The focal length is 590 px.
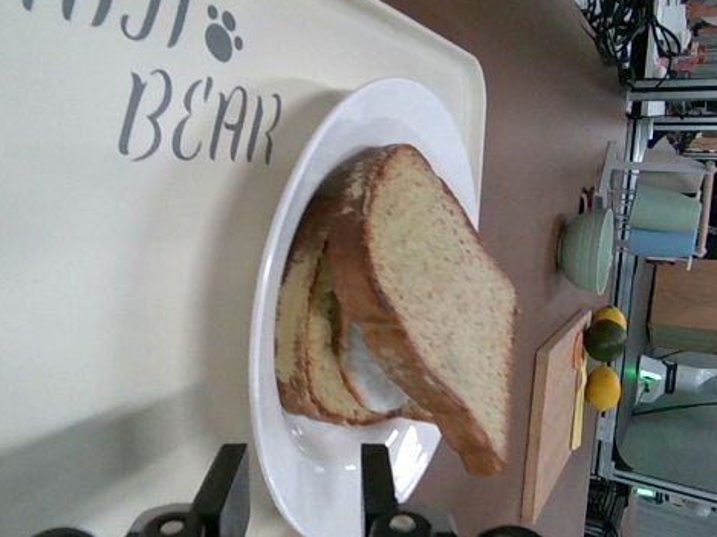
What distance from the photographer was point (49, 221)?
0.164 meters

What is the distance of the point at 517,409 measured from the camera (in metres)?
0.704

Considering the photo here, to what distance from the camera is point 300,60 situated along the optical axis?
0.256 metres

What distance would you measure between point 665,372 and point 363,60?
8.189 feet

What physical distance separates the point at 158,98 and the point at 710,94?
1.277m

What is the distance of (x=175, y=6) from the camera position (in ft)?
0.634

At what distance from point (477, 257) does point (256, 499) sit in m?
0.161

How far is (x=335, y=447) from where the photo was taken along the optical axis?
272 millimetres

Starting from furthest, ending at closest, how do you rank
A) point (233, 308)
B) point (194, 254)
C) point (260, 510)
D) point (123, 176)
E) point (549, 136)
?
point (549, 136)
point (260, 510)
point (233, 308)
point (194, 254)
point (123, 176)

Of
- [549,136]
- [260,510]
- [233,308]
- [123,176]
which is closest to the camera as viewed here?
[123,176]

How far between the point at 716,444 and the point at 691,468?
178 mm

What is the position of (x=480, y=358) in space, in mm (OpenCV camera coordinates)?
(59, 43, 289)

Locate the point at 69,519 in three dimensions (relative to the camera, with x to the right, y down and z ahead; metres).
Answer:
(-0.089, 0.078, 0.181)

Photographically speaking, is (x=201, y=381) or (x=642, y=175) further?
(x=642, y=175)

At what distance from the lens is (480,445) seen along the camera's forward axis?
269mm

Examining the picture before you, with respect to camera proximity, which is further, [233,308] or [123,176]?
[233,308]

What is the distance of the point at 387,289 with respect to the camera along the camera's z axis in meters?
0.232

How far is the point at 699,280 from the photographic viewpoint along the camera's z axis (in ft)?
8.584

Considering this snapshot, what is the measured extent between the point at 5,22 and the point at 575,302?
3.082 feet

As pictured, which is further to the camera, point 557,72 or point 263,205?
point 557,72

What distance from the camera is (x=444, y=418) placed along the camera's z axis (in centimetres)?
26.1

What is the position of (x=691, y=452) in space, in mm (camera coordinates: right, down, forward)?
(1249, 687, 2257)

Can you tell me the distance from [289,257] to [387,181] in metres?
0.052
